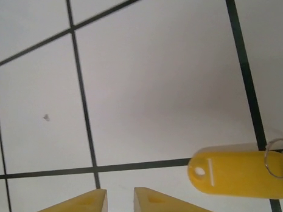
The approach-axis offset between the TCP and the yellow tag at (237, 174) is 22 mm.
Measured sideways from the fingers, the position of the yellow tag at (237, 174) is 57 mm to the right.
